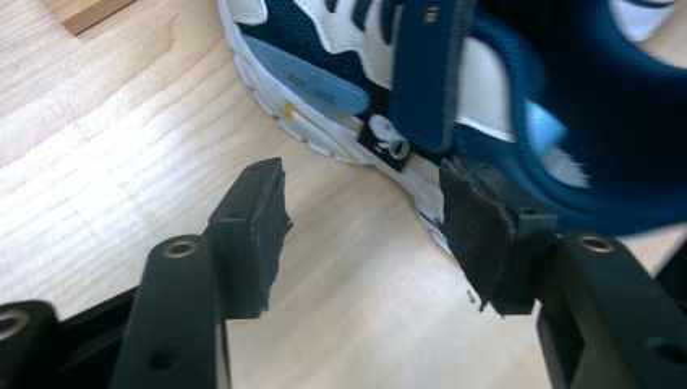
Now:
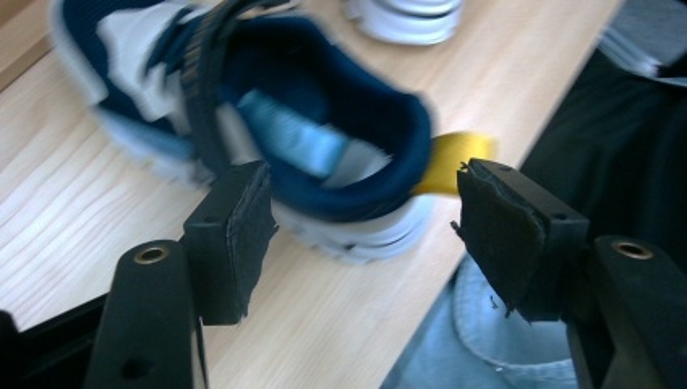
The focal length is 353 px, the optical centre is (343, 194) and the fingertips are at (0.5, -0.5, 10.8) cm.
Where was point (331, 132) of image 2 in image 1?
[549, 114]
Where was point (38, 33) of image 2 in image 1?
out of view
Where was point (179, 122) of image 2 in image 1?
[374, 60]
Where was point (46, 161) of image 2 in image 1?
[169, 86]
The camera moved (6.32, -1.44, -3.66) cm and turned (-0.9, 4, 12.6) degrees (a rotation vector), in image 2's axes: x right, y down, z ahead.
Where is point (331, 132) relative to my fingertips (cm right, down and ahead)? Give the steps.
Match in image 1: (549, 114)
Lens distortion: small
With the camera's turn undone = (549, 114) rotated by (0.9, -4, -12.6) degrees = (496, 72)
Disparity in x = 496 − 331 = 165 px
Pixels from centre = 496 − 343 = 153 px
Depth = (focal length × move right − pixels from centre × move ahead) / disparity = (353 × 6.32 − 153 × (-3.66)) / 165 = (2230.96 − (-559.98)) / 165 = 2790.94 / 165 = 16.9 cm
Right of the camera = (x − centre x) × depth / focal length = (331 − 343) × 16.9 / 353 = -0.6 cm
Down from the camera = (y − centre y) × depth / focal length = (132 − 194) × 16.9 / 353 = -3.0 cm
From the fingertips = (right, down, depth) − fingertips = (-0.6, -3.0, 16.9) − (0.5, -0.5, 10.8) = (-1.1, -2.5, 6.1) cm
Would closing now pinch that exact spot? no
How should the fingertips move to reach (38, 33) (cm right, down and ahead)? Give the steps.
Match in image 1: out of view, so can't triangulate
Estimated depth ≈ 20.3 cm
Right of the camera ≈ -17.7 cm
Down from the camera ≈ -9.4 cm
From the fingertips = (right, down, depth) − fingertips = (-17.7, -9.4, 20.3) − (0.5, -0.5, 10.8) = (-18.2, -8.9, 9.5) cm
Would closing now pinch that exact spot? no
